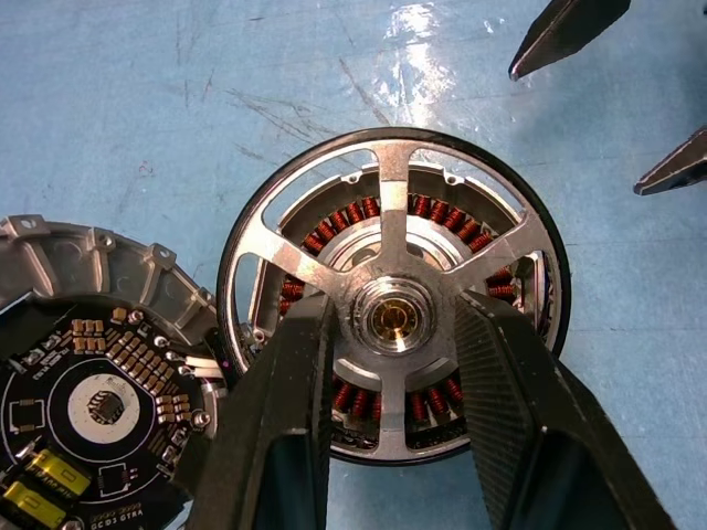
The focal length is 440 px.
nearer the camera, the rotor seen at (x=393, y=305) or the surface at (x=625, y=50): The rotor seen at (x=393, y=305).
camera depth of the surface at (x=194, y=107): 225 mm.
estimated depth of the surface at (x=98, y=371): 102 mm.
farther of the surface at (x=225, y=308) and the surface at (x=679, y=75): The surface at (x=679, y=75).
